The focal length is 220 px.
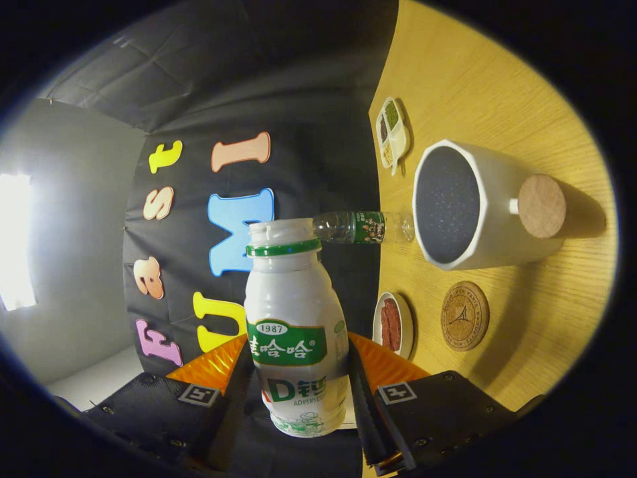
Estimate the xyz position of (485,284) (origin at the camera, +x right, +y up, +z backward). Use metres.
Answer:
(0.184, -0.053, -0.184)

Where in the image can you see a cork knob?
(541, 206)

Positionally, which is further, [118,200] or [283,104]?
[118,200]

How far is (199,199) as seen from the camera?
81.6cm

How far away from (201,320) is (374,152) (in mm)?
1062

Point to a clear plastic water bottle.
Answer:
(362, 227)

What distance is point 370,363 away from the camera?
0.094 metres

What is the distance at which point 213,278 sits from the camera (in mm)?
802

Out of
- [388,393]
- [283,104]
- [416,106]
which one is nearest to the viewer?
[388,393]

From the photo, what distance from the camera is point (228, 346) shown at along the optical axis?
105mm

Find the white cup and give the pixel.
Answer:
(483,206)

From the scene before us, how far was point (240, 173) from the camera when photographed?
0.797 meters

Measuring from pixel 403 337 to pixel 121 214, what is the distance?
142.1cm

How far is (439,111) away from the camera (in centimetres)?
24.4

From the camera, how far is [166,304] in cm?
81.7

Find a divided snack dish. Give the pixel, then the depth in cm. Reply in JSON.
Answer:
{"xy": [391, 132], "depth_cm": 45.0}

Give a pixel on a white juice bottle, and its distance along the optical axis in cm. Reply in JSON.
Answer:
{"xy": [296, 320], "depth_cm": 9.1}

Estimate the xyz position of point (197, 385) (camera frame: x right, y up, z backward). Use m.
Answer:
(-0.048, -0.068, -0.059)

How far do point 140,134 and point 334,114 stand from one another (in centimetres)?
107.3

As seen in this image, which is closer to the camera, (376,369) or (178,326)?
(376,369)

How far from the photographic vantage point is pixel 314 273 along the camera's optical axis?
101mm

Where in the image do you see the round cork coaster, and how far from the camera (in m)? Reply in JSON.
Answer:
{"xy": [464, 315], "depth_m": 0.208}

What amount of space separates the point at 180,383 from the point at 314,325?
69 mm
